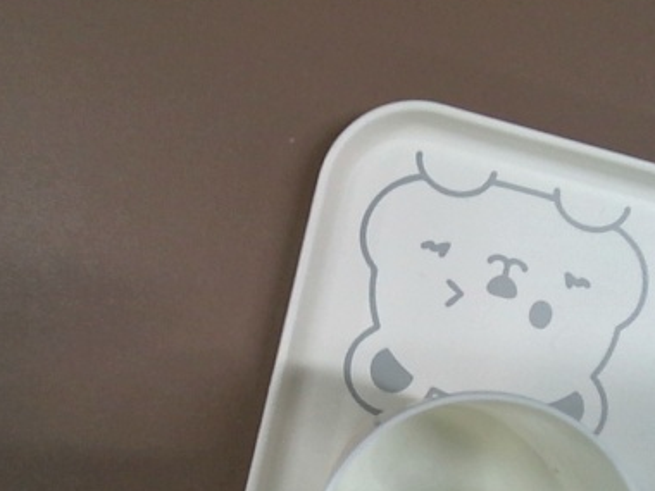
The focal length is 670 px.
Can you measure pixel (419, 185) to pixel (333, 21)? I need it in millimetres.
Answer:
approx 64 millimetres
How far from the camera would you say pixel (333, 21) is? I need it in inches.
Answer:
Approximately 9.4 inches.
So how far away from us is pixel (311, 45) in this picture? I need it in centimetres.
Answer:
Close to 23.6 centimetres.
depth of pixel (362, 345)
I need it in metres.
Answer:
Approximately 0.223 metres.
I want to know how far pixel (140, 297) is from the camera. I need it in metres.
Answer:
0.223 metres, roughly.
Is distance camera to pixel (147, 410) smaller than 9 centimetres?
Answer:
no
